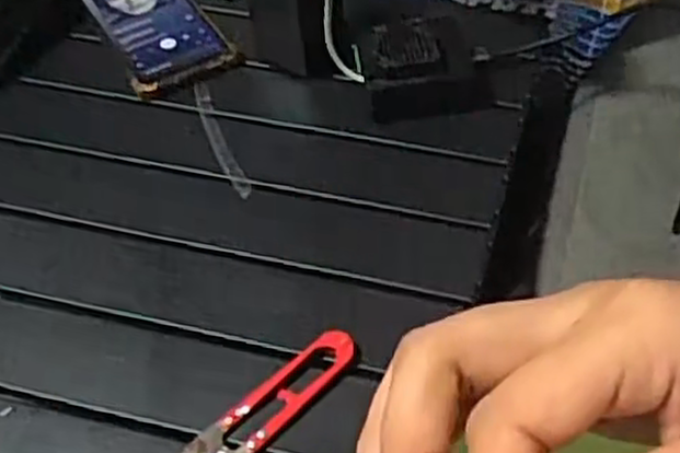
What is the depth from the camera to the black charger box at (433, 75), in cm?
61.4
